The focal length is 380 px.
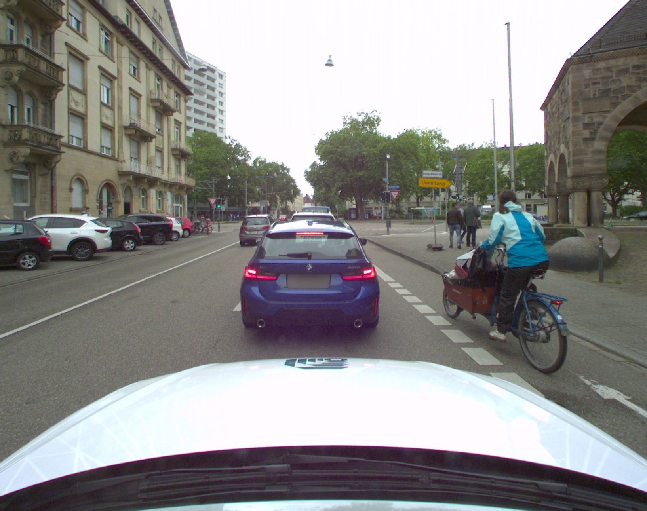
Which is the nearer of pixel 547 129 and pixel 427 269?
pixel 427 269

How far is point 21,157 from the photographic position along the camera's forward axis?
56.0ft

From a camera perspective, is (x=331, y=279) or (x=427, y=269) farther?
(x=427, y=269)

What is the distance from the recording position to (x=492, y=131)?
72.5 ft

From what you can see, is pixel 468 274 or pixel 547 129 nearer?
pixel 468 274

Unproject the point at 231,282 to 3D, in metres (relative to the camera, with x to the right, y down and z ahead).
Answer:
(-2.12, 0.59, 8.73)

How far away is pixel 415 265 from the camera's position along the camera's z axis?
11.6 meters

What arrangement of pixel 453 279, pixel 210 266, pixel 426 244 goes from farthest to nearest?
1. pixel 426 244
2. pixel 210 266
3. pixel 453 279

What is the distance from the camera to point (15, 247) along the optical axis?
1101cm

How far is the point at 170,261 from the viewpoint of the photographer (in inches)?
525

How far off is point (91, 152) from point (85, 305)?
2137 cm

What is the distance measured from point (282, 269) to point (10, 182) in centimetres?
1982

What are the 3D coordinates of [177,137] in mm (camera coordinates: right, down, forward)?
(-16148, -12826, 40499)

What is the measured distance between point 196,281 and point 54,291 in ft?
10.0

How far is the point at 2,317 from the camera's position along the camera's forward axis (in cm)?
618

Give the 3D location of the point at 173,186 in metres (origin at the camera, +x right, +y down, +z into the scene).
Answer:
(-15.20, -6.92, 37.71)

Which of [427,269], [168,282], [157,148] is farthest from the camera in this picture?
[157,148]

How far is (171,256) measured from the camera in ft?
50.1

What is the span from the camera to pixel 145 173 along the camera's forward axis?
29.9 m

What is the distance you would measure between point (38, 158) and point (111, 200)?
340 inches

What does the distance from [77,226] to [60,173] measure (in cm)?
1022

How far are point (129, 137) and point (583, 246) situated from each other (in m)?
30.7

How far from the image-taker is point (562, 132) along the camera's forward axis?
51.8 feet
